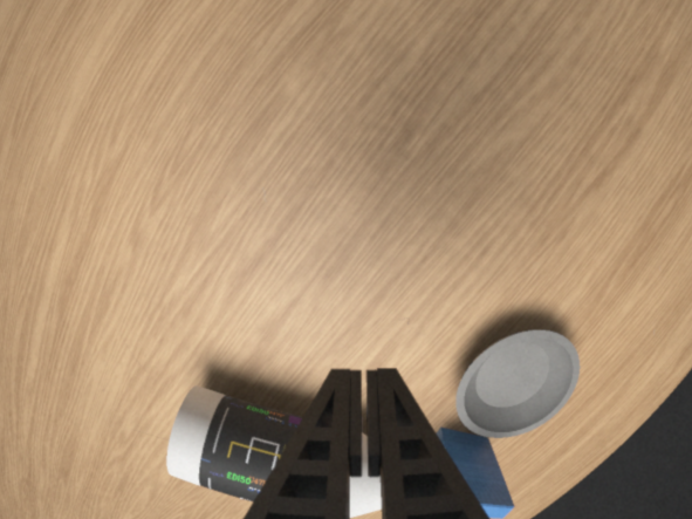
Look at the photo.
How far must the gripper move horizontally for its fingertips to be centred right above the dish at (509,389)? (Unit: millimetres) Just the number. 90
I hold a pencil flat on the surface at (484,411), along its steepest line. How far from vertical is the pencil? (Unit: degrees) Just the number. 42
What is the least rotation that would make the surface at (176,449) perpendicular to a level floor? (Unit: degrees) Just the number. 64
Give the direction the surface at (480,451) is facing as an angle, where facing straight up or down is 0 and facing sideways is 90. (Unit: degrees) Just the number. 90
